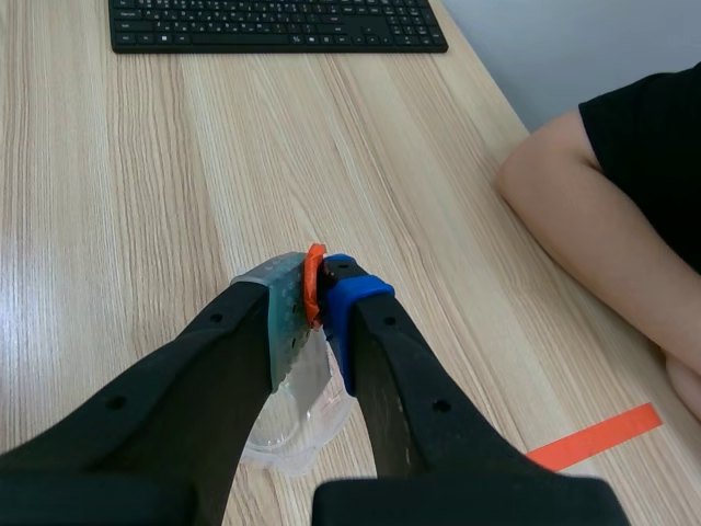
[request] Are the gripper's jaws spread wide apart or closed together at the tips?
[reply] Closed together at the tips
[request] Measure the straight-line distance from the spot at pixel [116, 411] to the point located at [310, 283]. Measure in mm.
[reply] About 66 millimeters.
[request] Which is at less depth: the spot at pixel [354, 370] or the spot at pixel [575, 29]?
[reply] The spot at pixel [354, 370].
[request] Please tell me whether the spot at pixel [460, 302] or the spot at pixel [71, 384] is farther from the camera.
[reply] The spot at pixel [460, 302].
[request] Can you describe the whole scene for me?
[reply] A dark two-fingered gripper reaches over a light wood-grain table, with a small orange item between its tips and a clear plastic object below them. A black keyboard lies at the far edge of the table, and a strip of orange-red tape is stuck on the right. A person's bare arm and black sleeve are visible at the right side.
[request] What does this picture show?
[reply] It shows a black gripper holding a small orange item above a wooden-looking table, with a keyboard and a person's arm nearby.
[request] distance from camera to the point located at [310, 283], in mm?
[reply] About 123 millimeters.
